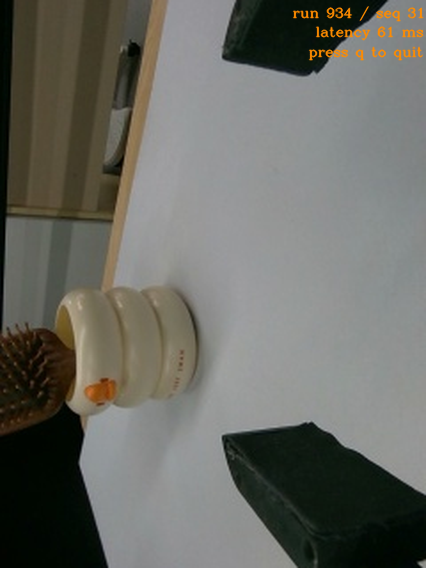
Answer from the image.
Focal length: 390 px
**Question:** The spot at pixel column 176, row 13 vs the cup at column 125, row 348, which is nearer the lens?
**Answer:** I'd say the cup at column 125, row 348.

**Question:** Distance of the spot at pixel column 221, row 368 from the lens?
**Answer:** It's roughly 30.0 cm from the lens.

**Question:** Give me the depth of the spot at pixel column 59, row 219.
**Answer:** Approximately 146.6 cm.

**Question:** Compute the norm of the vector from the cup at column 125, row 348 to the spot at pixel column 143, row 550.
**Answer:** Around 29.5 cm, point to point.

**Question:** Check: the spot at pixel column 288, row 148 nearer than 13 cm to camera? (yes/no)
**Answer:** No.

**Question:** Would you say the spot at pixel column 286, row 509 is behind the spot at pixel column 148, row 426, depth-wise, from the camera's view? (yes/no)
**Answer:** No.

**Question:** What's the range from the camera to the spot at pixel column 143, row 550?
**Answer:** The spot at pixel column 143, row 550 sits about 43.7 cm away.

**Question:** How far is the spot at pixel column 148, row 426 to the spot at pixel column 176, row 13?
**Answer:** Around 41.0 cm, point to point.

